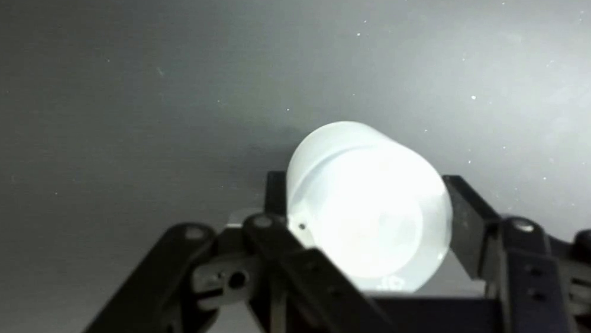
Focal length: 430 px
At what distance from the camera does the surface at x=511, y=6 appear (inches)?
15.5 inches
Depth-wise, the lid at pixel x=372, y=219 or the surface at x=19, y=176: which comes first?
the lid at pixel x=372, y=219
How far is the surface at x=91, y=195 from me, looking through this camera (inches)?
17.4 inches
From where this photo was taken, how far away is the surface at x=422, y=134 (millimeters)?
414 millimeters
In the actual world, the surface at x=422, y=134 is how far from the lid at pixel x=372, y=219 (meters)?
0.267 meters
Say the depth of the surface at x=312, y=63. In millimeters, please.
410 millimeters
